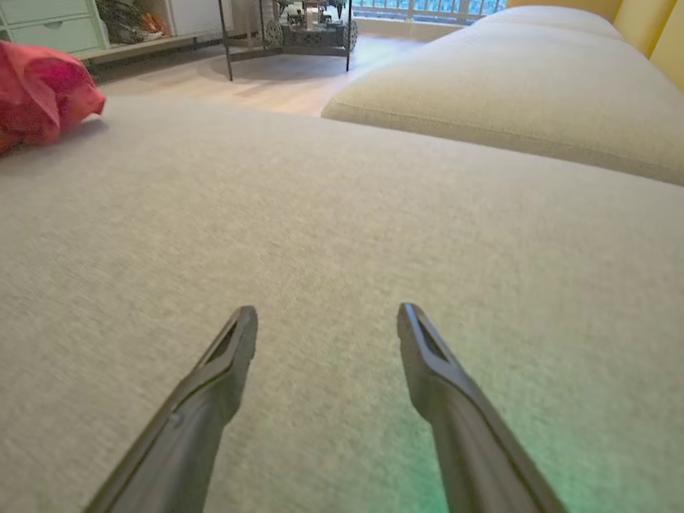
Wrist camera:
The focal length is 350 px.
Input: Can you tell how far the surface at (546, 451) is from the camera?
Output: Estimated at 9.6 centimeters.
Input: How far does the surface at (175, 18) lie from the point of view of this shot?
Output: 219.9 centimeters, roughly.
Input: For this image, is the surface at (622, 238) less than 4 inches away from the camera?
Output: No.
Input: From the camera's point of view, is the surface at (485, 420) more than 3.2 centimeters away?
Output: Yes.
